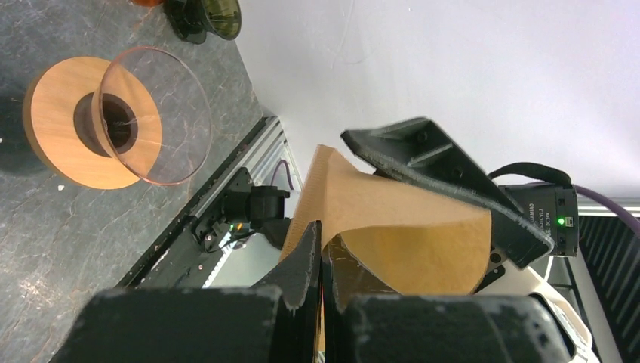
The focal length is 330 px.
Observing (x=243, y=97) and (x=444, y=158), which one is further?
(x=243, y=97)

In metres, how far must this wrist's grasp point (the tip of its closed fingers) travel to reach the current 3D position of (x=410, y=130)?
0.09

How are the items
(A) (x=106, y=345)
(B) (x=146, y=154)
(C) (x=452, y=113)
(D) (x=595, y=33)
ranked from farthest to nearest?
(C) (x=452, y=113) → (D) (x=595, y=33) → (B) (x=146, y=154) → (A) (x=106, y=345)

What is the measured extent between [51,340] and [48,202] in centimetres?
16.3

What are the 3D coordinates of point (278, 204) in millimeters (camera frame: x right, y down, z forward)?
(-86, 41, 599)

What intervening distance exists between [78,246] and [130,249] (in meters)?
0.07

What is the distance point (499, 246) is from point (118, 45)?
533mm

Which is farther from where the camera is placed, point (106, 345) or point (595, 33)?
point (595, 33)

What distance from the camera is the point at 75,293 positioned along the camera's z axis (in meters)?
0.41

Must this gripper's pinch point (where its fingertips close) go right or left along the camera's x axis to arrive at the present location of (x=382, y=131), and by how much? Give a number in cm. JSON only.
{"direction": "right", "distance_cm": 3.3}

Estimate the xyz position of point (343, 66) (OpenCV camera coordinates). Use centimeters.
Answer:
(4.2, -26.1, 73.8)

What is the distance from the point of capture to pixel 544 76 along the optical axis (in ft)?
2.10

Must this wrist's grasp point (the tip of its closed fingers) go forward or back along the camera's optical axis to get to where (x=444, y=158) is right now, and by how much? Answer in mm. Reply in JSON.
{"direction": "forward", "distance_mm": 48}

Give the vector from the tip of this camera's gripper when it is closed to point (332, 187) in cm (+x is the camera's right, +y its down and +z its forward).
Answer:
(0.5, -1.6, -0.3)

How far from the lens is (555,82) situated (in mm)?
644

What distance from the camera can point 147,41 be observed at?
0.50 m

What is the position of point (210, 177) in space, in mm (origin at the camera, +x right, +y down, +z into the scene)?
(-225, -10, 641)

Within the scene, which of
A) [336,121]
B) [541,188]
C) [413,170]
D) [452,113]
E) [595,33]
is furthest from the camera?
[336,121]

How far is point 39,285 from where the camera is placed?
14.56 inches

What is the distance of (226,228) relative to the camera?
659 millimetres

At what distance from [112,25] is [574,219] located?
0.58 metres

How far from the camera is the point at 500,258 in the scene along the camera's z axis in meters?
0.18

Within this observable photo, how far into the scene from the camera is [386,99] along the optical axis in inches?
29.88

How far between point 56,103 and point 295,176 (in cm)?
71.5

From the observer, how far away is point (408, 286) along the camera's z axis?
15.3 cm

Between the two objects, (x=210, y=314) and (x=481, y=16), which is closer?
(x=210, y=314)

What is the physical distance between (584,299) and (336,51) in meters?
3.48
